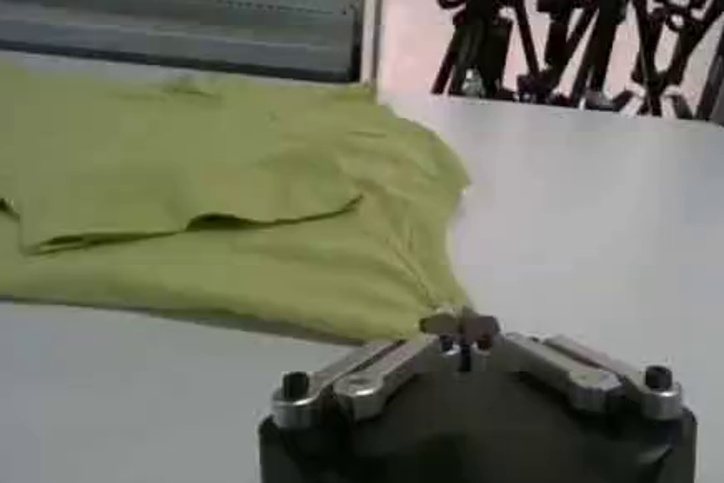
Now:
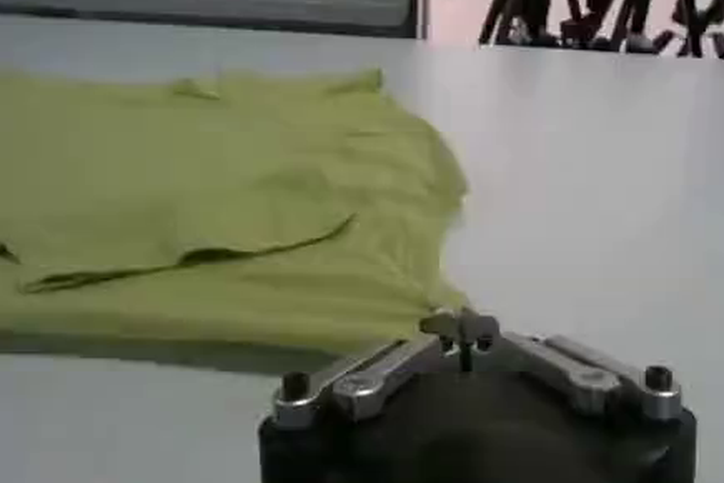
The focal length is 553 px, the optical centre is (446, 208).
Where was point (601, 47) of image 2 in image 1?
[560, 103]
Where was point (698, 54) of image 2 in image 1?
[658, 113]
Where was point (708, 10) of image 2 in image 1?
[667, 71]
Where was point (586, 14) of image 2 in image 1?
[544, 68]
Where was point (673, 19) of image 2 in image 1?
[632, 78]
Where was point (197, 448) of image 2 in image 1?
out of view
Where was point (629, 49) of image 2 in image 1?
[589, 106]
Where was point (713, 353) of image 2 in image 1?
out of view
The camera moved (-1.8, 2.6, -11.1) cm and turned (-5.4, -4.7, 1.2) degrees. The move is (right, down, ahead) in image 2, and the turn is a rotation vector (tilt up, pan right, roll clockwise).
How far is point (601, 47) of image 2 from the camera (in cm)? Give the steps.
Match in image 1: (560, 103)
Lens distortion: small
Without the rotation = (560, 103) rotated by (5.4, 4.7, -1.2) degrees = (609, 42)
Shift in x = 609 - 601 = 8 px, too small to triangulate
Estimated depth ≈ 121.8 cm
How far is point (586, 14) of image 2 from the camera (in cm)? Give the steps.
Match in image 1: (544, 68)
Lens distortion: small
Without the rotation = (544, 68) rotated by (5.4, 4.7, -1.2) degrees = (592, 5)
Shift in y = 5 - 14 = -9 px, too small to triangulate
Estimated depth ≈ 121.9 cm
